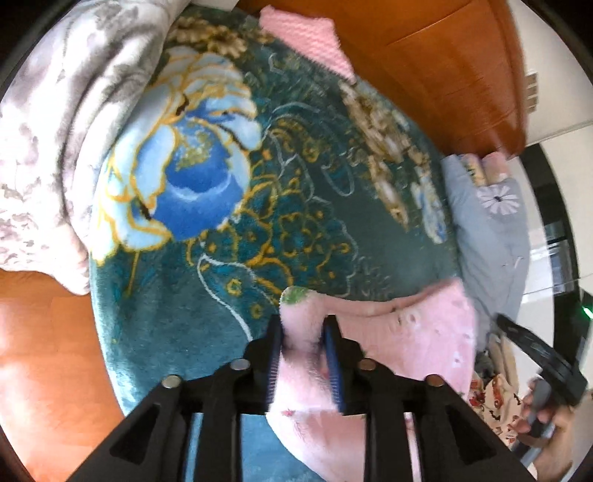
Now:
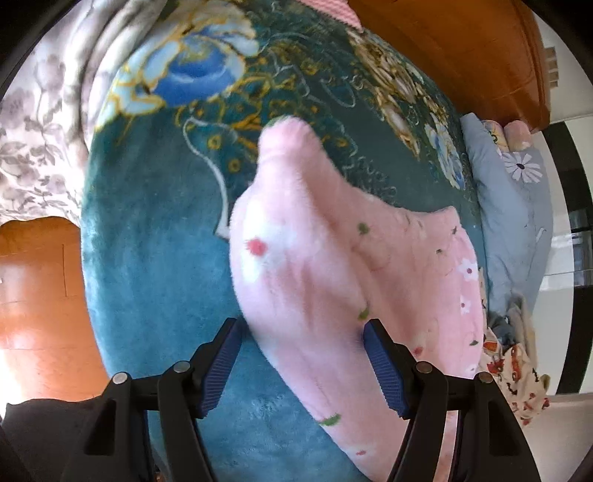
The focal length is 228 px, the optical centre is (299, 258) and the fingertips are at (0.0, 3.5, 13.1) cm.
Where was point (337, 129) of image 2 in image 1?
[341, 233]
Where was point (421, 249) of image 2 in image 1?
[414, 342]
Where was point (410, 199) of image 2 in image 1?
[401, 281]
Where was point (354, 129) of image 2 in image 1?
[353, 223]
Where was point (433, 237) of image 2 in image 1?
[426, 323]
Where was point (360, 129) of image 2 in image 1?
[358, 221]
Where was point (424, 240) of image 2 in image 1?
[417, 331]
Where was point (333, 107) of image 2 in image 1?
[335, 203]
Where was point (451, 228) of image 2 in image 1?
[444, 305]
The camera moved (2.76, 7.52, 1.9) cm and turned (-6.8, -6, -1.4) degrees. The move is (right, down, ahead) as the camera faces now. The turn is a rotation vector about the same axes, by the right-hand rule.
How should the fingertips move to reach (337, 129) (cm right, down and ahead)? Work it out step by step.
Match in image 1: (341, 233)
Lens distortion: too large to triangulate
Depth ≈ 19.5 cm
Right of the camera ≈ 3.8 cm
Down from the camera ≈ -12.6 cm
Offset = (right, down, depth) − fingertips = (3.8, -12.6, 19.5) − (0.0, 3.5, 13.1) = (3.8, -16.1, 6.4) cm
Would the fingertips close on that exact spot? no
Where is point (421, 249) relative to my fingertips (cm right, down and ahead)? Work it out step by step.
Match in image 1: (414, 342)
Lens distortion: too large to triangulate
Depth ≈ 20.7 cm
Right of the camera ≈ 12.3 cm
Down from the camera ≈ -0.9 cm
Offset = (right, down, depth) − fingertips = (12.3, -0.9, 20.7) − (0.0, 3.5, 13.1) = (12.3, -4.4, 7.6) cm
Would the fingertips close on that exact spot? no
